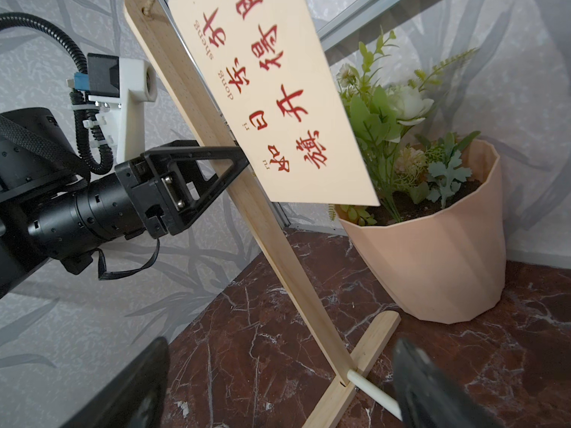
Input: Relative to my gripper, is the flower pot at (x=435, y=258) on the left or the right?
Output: right
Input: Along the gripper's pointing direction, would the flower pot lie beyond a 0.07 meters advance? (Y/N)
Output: Y
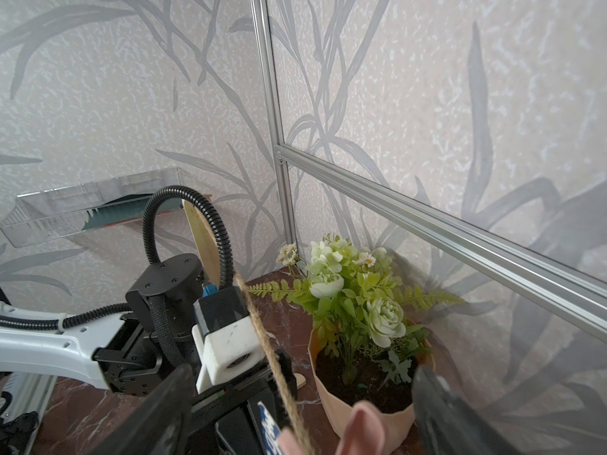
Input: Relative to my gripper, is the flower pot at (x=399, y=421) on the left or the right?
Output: right
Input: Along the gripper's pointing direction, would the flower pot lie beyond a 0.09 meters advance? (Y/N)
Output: Y
